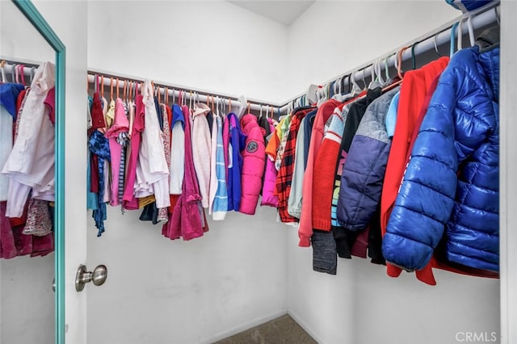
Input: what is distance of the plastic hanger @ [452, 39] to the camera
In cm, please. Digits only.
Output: 67
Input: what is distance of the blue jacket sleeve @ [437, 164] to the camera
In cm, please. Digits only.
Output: 53
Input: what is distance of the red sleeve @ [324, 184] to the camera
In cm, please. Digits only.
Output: 77
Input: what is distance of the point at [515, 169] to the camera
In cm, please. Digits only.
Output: 36
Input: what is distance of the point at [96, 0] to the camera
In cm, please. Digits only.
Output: 112
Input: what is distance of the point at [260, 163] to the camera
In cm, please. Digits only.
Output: 111
